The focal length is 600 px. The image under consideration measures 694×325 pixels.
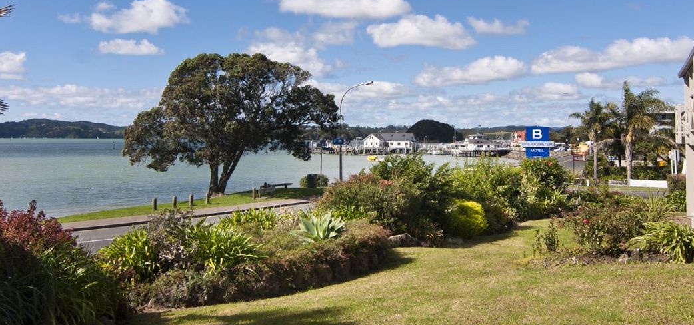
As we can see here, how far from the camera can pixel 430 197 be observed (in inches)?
691

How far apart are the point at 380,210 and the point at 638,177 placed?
147ft

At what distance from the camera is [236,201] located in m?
37.0

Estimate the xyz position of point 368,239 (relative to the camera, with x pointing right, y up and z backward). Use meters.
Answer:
(0.44, -1.60, -12.36)

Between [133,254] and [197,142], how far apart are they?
3214cm

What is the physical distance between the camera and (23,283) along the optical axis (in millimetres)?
6918

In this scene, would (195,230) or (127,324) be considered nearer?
(127,324)

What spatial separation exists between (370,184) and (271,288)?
277 inches

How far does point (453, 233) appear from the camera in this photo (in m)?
17.8

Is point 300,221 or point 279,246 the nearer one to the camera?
point 279,246

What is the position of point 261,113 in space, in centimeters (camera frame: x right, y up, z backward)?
(-602, 343, -4204)

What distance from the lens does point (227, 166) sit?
1678 inches

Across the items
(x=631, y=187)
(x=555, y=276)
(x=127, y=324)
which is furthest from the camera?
(x=631, y=187)

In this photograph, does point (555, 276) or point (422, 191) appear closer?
point (555, 276)

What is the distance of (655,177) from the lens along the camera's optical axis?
2036 inches

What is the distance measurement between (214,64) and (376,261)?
1221 inches

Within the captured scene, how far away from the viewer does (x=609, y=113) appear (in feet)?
179

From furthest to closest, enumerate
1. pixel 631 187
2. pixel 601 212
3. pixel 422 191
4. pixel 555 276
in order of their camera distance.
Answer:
pixel 631 187 > pixel 422 191 > pixel 601 212 > pixel 555 276

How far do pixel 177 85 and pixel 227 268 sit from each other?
32.5 meters

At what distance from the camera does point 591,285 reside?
8.81 metres

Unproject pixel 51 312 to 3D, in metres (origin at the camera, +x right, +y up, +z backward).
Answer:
(-3.34, -1.70, -6.79)

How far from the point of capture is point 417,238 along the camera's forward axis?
16199 mm

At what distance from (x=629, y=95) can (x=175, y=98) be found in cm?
3963
